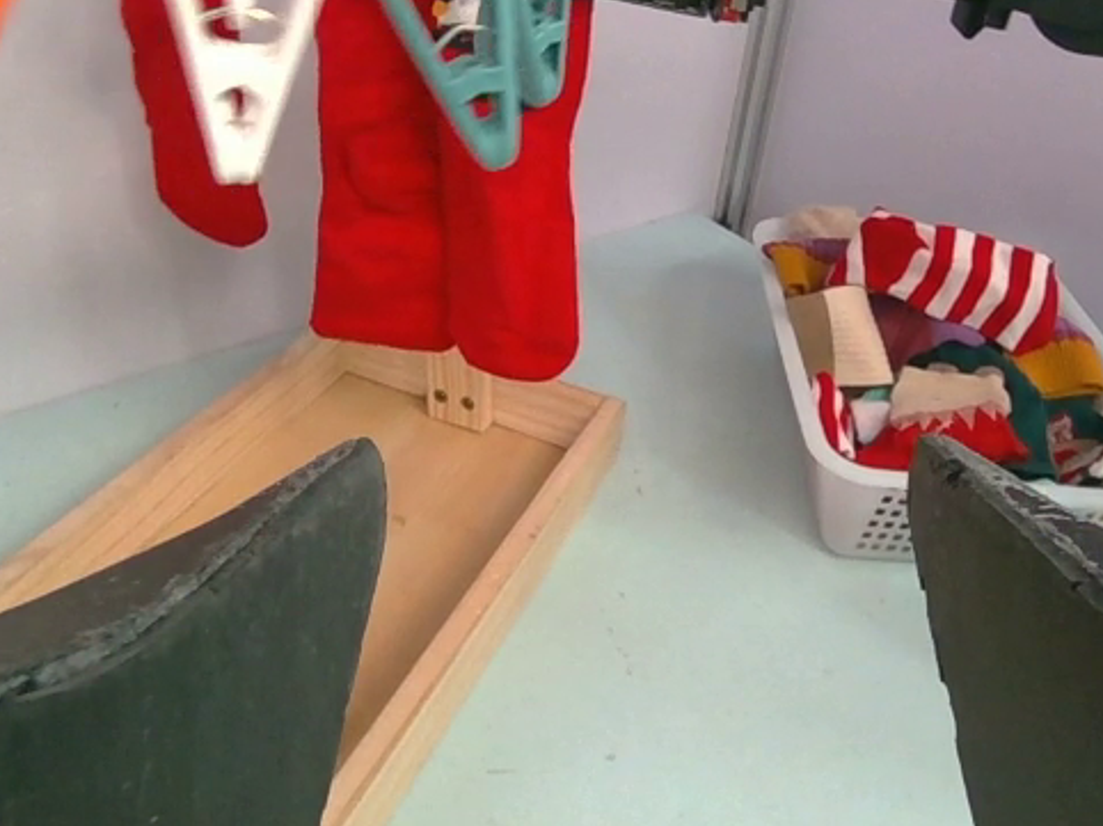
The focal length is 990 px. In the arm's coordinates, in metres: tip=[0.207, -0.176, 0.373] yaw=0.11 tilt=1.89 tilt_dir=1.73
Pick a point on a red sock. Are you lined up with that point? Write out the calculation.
Red sock: pixel (506, 209)
Spot straight below the gripper: below the image
Gap right in the image ~ -0.056 m
Gap up in the image ~ 0.303 m
Image right, in the arm's axes = (cos(yaw), sin(yaw)) = (cos(0.11), sin(0.11)) = (0.994, 0.110)
Image up, in the arm's axes = (-sin(yaw), cos(yaw)) = (-0.110, 0.994)
Move = gap right * image right + gap up * image up = -0.056 * (0.994, 0.110) + 0.303 * (-0.110, 0.994) = (-0.089, 0.295) m
New position = tip + move = (0.207, -0.176) + (-0.089, 0.295) = (0.118, 0.119) m
Length of the move = sqrt((-0.089)**2 + 0.295**2) = 0.308 m
Lined up (within 0.02 m)? 0.308 >= 0.02, so no
